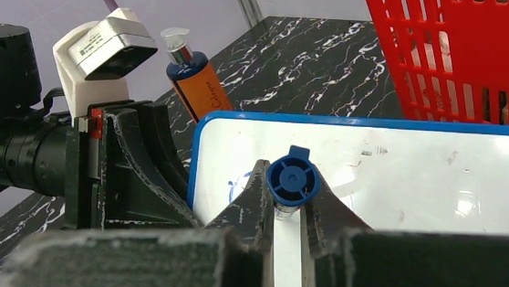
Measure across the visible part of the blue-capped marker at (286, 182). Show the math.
Actual span ~ 1.4 cm
Endpoints: (269, 187), (317, 174)
Span in the image = sqrt((317 - 269)**2 + (187 - 174)**2) = 50 px
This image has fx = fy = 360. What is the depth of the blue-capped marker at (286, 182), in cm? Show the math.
Distance = focal length * actual span / span in the image = 360 * 1.4 / 50 = 10.1 cm
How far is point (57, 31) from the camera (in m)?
0.590
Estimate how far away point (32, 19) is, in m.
0.562
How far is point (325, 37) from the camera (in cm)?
69.7
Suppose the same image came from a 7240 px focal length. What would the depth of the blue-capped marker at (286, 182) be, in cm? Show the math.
Distance = focal length * actual span / span in the image = 7240 * 1.4 / 50 = 202.7 cm
